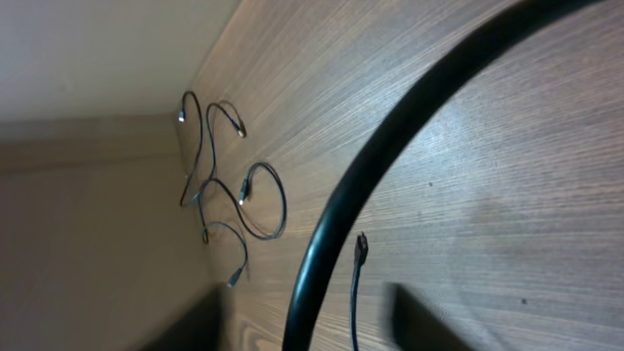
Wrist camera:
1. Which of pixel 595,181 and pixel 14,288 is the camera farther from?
pixel 14,288
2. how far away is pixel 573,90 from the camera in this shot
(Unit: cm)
21.0 cm
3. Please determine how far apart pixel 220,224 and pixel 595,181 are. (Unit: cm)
69.8 cm
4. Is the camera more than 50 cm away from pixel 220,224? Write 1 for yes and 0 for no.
1
